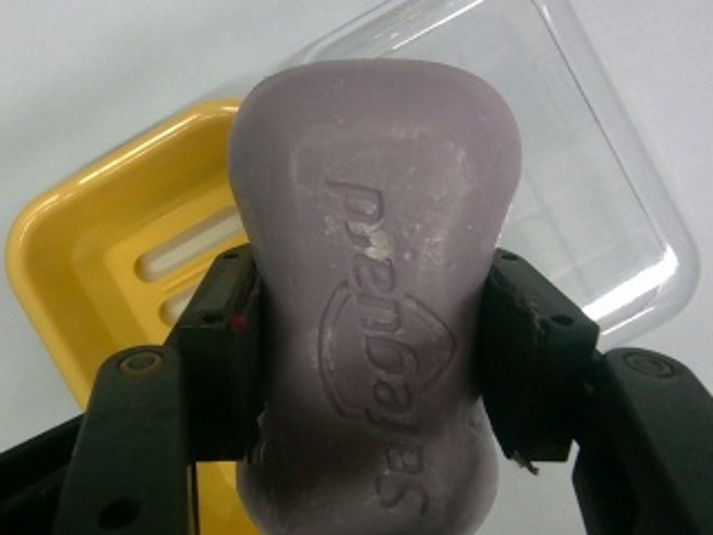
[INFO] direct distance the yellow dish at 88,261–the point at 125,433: 0.118 meters
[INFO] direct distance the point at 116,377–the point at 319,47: 0.138 meters
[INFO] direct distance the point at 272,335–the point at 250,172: 0.026 meters
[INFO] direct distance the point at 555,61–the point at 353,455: 0.155 meters
